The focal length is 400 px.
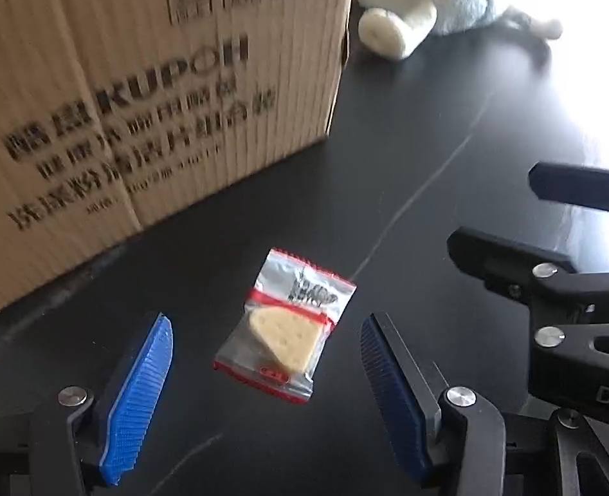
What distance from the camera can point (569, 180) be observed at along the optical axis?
14.6 centimetres

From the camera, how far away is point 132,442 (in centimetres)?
7.7

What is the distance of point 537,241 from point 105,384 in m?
0.236

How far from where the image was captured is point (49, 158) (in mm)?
124

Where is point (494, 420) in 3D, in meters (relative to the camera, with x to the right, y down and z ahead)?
(0.040, 0.036, 0.070)

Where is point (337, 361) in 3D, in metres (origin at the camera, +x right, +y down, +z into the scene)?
(0.015, 0.051, 0.171)

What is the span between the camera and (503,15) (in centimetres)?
37.9

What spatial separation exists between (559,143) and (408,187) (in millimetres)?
163

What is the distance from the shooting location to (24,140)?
110 mm

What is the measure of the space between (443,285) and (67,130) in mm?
185

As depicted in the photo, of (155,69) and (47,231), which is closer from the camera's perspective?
(155,69)

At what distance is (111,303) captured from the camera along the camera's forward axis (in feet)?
0.577

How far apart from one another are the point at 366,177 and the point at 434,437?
17.8cm

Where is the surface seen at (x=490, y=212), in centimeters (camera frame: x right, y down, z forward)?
(11.5, -2.0, 22.3)

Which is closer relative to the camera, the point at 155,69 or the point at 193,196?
the point at 155,69

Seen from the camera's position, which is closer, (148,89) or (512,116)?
(148,89)

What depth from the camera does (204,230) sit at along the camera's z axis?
0.202 metres

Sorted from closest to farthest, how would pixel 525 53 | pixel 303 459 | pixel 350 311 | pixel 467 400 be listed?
pixel 467 400
pixel 303 459
pixel 350 311
pixel 525 53

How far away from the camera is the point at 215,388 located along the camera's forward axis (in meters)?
0.161

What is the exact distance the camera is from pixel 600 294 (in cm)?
8.3

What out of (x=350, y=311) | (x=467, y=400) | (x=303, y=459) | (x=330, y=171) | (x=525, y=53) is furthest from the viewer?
(x=525, y=53)

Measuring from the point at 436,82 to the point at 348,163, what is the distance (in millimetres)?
132
